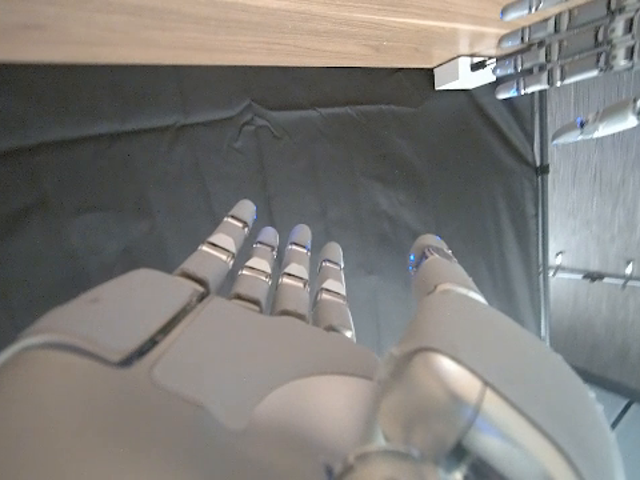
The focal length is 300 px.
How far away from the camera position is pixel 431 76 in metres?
0.68

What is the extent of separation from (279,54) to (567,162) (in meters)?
1.58

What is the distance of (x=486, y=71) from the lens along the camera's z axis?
667 mm

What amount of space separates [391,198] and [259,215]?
0.29 meters

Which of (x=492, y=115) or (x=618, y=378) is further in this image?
(x=618, y=378)

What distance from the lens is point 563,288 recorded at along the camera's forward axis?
1659mm

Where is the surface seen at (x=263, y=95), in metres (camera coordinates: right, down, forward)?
(-0.097, -0.226, 0.510)

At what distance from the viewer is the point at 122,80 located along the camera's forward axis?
0.42 m

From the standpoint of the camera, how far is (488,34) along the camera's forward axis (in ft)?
1.77

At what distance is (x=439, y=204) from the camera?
70.6 cm

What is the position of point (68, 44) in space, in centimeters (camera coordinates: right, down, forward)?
(-29.5, -21.1, 35.1)

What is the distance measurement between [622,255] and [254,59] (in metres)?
1.76

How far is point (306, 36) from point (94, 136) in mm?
321

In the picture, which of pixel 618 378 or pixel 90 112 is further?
pixel 618 378

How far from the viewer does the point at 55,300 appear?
395 millimetres

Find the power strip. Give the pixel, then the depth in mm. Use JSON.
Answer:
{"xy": [464, 71], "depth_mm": 662}

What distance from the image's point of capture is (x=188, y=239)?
469 mm

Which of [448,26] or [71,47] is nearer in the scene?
[71,47]
